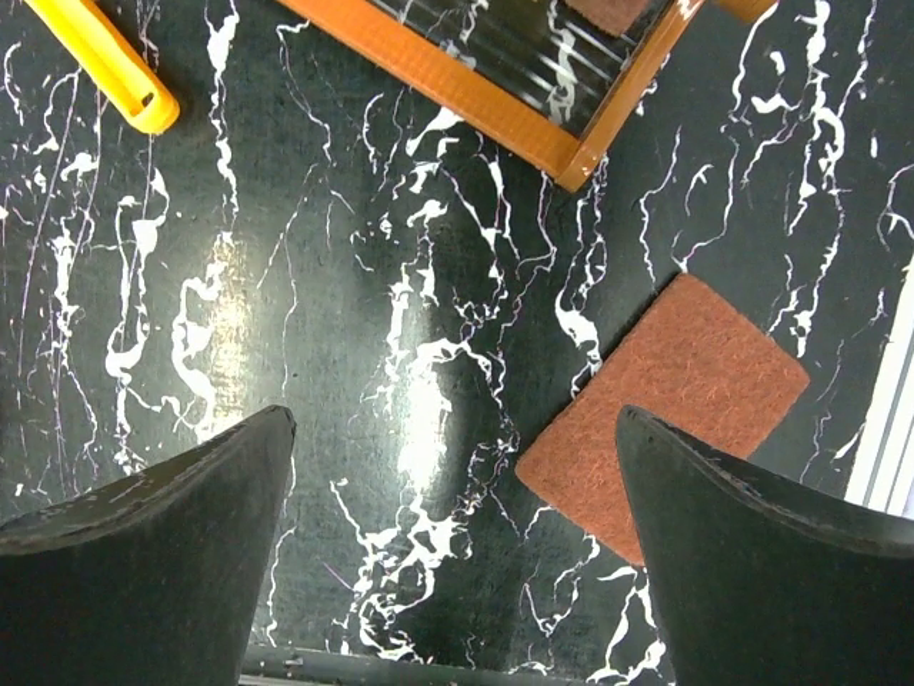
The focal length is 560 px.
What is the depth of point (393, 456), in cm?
33.4
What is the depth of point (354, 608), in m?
0.355
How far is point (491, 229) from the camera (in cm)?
30.6
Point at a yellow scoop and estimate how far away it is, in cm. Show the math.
Pixel: (132, 72)
Endpoints: (87, 72), (125, 40)
Apparent size = √((125 − 87)² + (72 − 40)²) = 50 px
True size ≈ 2.4 cm
Distance = focal length × true size ÷ apparent size = 560 × 2.4 ÷ 50 = 26.9 cm
